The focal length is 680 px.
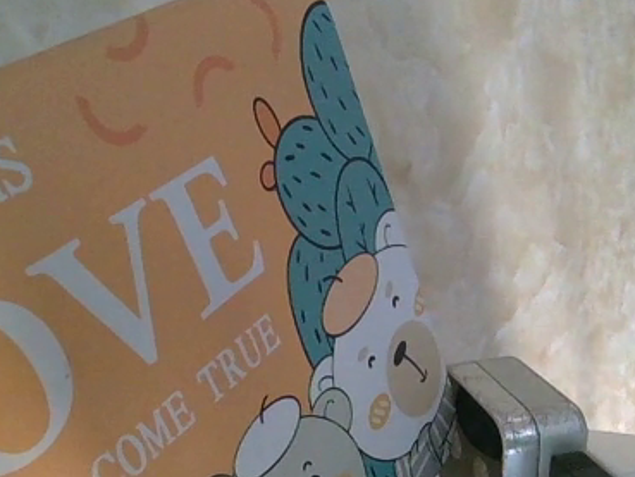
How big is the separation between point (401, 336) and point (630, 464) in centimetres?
6.1

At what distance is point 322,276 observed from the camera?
142mm

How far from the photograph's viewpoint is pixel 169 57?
11.4 centimetres

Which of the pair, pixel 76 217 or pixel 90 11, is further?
pixel 90 11

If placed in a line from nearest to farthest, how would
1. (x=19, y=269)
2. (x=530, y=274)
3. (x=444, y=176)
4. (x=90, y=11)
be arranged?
(x=19, y=269), (x=90, y=11), (x=444, y=176), (x=530, y=274)

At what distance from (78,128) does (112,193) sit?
0.42 inches

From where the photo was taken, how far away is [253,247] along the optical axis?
127mm

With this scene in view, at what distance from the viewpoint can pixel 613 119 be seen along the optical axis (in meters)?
0.476

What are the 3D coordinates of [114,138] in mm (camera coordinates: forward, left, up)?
(106, 31, 15)

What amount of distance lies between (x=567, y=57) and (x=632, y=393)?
26.0cm

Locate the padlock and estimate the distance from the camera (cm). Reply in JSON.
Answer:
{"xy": [537, 422], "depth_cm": 15.9}

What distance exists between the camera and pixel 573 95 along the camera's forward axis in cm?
42.5

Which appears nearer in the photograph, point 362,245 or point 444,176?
point 362,245

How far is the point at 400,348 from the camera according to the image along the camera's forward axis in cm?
16.3

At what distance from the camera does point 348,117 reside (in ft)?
0.483

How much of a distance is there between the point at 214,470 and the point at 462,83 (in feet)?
0.829

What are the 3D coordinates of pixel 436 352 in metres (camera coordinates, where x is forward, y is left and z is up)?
(0.175, -0.031, -0.030)

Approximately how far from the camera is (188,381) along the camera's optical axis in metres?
0.114
